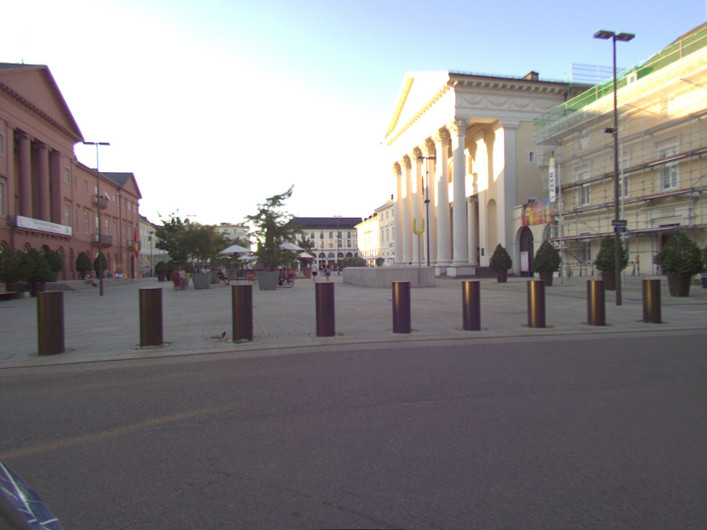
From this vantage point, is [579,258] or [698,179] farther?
[579,258]

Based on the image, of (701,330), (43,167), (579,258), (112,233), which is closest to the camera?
(701,330)

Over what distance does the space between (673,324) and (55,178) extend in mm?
56336

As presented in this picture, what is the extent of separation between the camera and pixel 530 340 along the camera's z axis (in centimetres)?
781

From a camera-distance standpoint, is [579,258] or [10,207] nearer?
[579,258]

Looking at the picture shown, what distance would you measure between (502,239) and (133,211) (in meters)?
65.4

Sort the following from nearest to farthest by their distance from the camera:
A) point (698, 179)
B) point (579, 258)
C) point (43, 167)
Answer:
point (698, 179)
point (579, 258)
point (43, 167)

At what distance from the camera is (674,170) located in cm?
2600

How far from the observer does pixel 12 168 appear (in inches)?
1550

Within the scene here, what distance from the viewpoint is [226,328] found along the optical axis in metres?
9.75

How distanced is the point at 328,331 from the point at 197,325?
4.27 metres

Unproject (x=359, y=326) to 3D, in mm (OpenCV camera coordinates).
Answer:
(159, 1352, 10013)

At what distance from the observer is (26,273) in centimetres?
2607

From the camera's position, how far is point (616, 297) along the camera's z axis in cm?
1974

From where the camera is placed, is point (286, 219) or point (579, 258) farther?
point (579, 258)

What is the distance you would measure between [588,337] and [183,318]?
10.2 meters

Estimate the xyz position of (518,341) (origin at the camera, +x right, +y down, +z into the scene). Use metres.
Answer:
(2.96, 1.33, 7.86)

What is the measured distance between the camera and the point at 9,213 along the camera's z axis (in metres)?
38.7

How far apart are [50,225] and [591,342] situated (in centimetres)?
5554

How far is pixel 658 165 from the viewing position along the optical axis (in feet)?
88.1

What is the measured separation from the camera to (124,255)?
72083 mm

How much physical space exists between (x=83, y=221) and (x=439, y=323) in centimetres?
5918

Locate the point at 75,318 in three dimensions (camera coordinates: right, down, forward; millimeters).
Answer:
(-8986, 1680, 14493)
